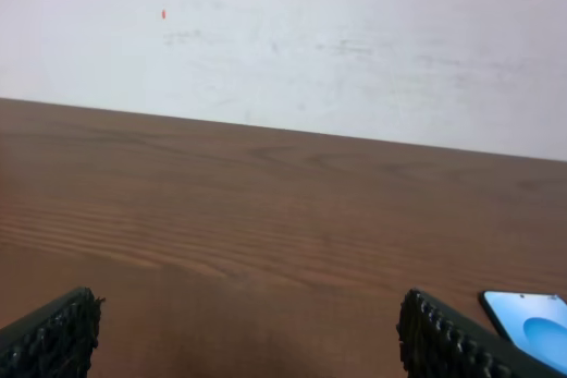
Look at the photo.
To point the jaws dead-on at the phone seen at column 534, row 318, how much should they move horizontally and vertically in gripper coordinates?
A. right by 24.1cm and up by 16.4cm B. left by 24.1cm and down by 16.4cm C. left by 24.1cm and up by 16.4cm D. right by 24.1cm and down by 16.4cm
D
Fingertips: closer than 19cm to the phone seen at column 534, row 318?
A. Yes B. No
B
